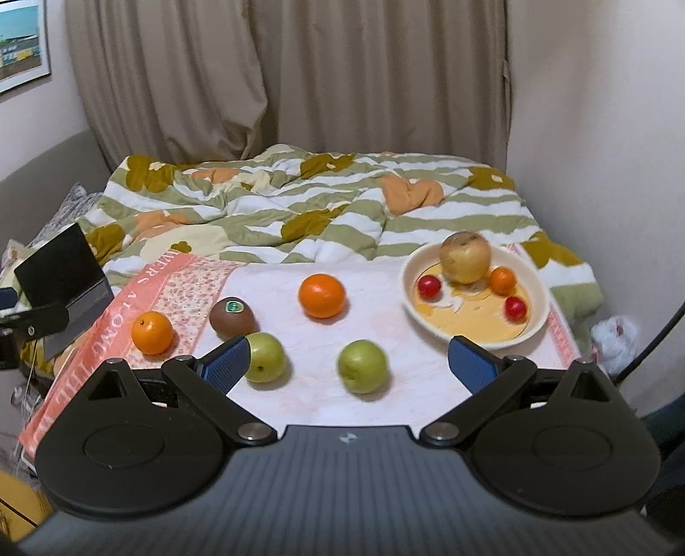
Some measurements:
* **camera-to-large yellowish apple at <464, 257> distance (inches):** 15.1
* **the green sticker at <234, 307> distance from viewpoint (inches):** 14.3
* **the cream bowl at <537, 317> distance from lens (inches):** 13.1
* **distance from camera to the white crumpled bag at <616, 338> (inches):** 22.8
* **the surface at <167, 344> distance from lens (inches):** 13.8
* **the surface at <532, 234> range from camera (inches):** 30.1
* **camera range to the surface at <338, 373> (inches):** 12.1
* **more distant of the surface at <144, 87> / the surface at <415, 208>:** surface at <144, 87>
